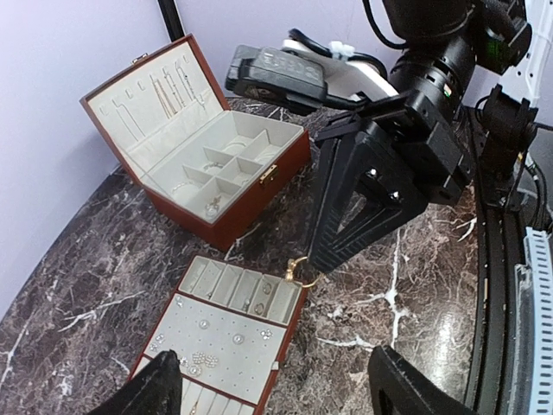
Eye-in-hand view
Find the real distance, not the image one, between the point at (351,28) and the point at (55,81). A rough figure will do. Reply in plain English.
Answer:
Roughly 25 inches in a straight line.
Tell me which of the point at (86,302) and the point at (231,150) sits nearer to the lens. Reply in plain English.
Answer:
The point at (86,302).
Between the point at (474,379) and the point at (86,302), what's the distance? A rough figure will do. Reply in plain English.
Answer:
About 21 inches apart.
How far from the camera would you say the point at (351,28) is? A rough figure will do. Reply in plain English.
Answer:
Its depth is about 21 inches.
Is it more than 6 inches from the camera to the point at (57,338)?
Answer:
Yes
